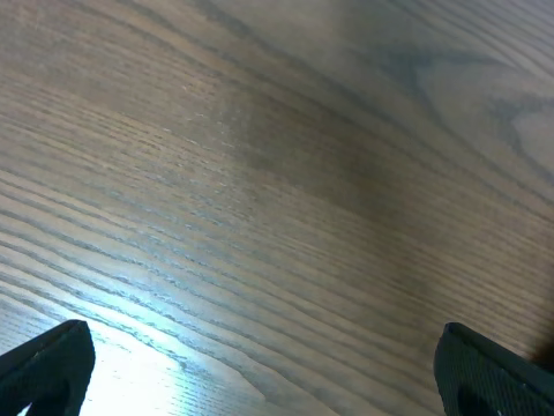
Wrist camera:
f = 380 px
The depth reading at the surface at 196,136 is 250 millimetres.
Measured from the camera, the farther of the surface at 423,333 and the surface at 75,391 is the surface at 423,333.
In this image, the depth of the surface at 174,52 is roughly 249 millimetres.
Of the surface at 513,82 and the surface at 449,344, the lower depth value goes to the surface at 449,344.
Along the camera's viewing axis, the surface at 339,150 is 265 millimetres out.
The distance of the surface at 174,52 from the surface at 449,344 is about 237 millimetres.
